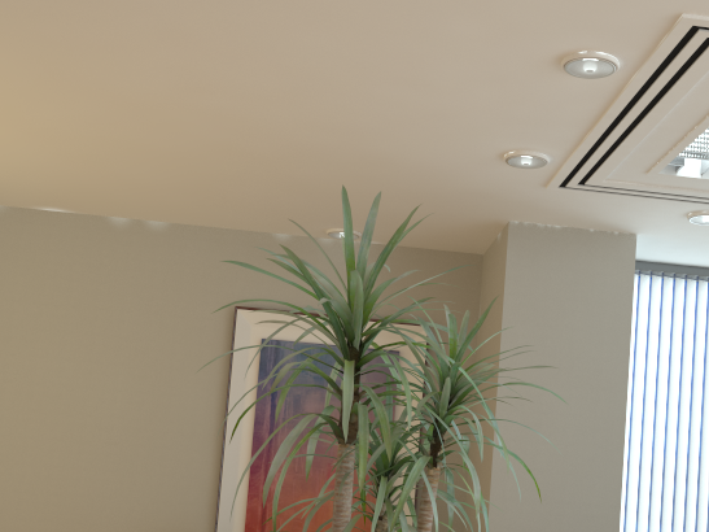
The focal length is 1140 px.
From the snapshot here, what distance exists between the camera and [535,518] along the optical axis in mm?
6549

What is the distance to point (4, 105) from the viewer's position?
5728mm

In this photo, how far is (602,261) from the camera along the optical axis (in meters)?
6.89

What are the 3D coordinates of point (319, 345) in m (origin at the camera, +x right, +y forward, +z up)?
(-0.23, 7.59, -0.53)

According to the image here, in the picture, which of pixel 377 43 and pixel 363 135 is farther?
pixel 363 135

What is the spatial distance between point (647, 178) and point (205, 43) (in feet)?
7.90

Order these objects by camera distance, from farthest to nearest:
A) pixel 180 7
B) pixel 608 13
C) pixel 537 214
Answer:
pixel 537 214, pixel 180 7, pixel 608 13

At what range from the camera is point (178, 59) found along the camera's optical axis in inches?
194

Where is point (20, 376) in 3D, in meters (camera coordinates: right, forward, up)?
(-2.15, 7.49, -0.72)

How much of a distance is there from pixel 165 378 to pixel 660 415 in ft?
10.8

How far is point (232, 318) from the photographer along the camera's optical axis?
7638mm

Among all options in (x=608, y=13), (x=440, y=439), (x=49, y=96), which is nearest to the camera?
(x=440, y=439)

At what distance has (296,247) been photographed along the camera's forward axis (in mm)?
7763

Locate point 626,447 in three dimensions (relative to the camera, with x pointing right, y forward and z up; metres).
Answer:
(1.81, 7.44, -1.20)

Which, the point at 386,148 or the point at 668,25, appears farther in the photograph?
the point at 386,148

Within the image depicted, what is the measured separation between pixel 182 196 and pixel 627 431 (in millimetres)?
3249

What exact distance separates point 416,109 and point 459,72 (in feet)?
1.64

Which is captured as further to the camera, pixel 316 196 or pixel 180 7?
pixel 316 196

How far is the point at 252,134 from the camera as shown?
19.0 feet

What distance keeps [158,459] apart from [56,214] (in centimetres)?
174

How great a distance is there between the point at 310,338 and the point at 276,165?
5.57 feet

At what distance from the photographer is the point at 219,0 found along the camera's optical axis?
4.33 m

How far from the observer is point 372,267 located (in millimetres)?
2871
